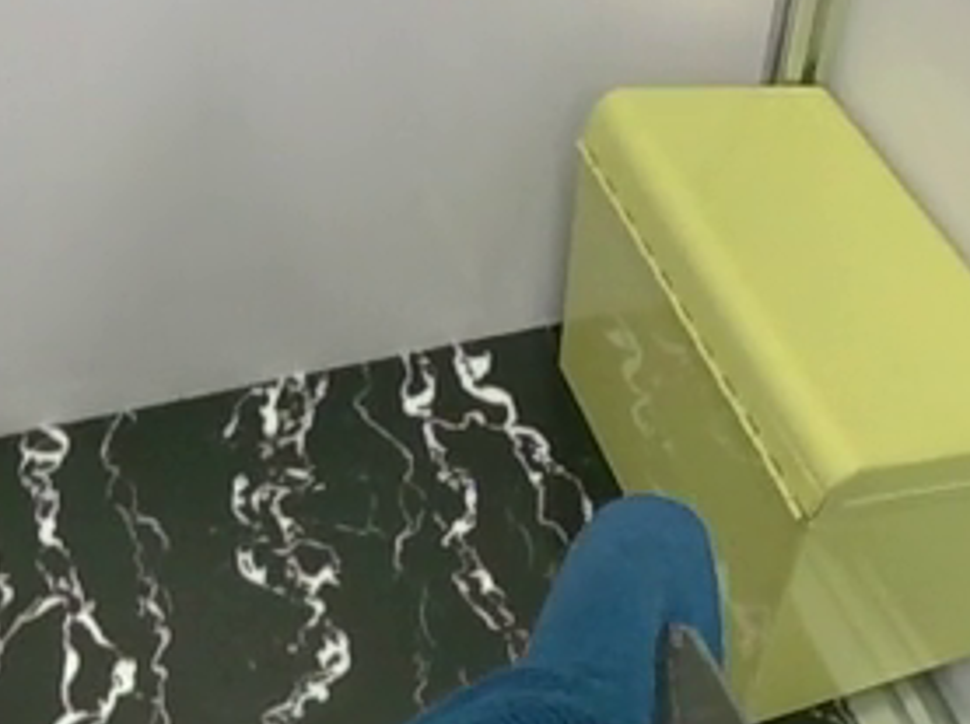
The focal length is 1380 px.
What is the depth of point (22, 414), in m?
0.79
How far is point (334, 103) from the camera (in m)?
0.71
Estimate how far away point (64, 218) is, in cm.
70.1
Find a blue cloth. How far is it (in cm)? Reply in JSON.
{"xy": [551, 690], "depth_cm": 11.9}
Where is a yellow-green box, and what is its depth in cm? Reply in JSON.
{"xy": [793, 365], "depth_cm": 60.1}
